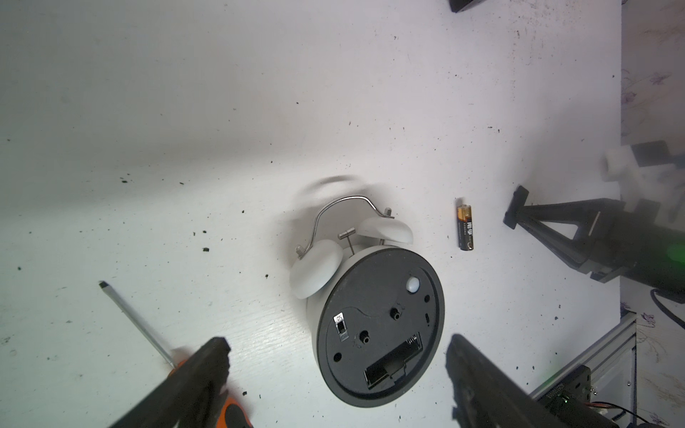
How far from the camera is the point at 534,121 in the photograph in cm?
33.5

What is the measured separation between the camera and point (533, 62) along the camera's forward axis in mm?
327

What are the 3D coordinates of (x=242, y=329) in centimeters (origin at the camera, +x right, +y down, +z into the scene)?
(-7.8, 9.0, 19.6)

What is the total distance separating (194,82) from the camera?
173 millimetres

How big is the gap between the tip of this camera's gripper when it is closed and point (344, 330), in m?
0.084

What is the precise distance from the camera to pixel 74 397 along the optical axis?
15.7 centimetres

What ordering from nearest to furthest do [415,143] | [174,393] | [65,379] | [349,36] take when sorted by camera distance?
1. [174,393]
2. [65,379]
3. [349,36]
4. [415,143]

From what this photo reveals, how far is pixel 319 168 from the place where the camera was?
21.4 cm

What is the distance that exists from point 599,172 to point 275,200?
1.831 feet

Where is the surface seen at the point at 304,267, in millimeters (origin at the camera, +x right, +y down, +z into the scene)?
(-25, 39, 176)

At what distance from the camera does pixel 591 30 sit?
38.2 cm

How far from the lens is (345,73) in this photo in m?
0.219

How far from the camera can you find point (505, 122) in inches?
12.22

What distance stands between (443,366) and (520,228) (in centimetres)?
20.5

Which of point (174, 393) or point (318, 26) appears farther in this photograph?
point (318, 26)

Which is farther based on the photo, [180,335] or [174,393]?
[180,335]

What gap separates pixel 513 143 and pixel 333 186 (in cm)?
26.6

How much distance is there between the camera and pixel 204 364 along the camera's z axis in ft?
0.262

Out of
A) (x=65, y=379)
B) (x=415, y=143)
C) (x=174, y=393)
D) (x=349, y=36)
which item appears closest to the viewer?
(x=174, y=393)

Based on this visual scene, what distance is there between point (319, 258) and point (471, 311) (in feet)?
0.795

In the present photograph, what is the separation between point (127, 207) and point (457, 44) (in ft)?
1.130

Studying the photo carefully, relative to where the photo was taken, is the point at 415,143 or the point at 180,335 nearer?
the point at 180,335

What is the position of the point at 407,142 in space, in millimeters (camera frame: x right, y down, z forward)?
(72, -67, 251)

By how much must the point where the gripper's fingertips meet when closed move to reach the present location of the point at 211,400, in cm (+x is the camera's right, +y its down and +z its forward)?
(-4.4, 1.1, -1.2)

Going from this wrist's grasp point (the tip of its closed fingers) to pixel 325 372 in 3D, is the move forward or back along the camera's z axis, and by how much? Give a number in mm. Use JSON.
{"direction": "forward", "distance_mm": 74}

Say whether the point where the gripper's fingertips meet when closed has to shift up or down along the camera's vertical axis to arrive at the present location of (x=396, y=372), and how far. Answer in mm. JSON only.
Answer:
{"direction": "down", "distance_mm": 74}

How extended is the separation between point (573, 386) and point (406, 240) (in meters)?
0.481
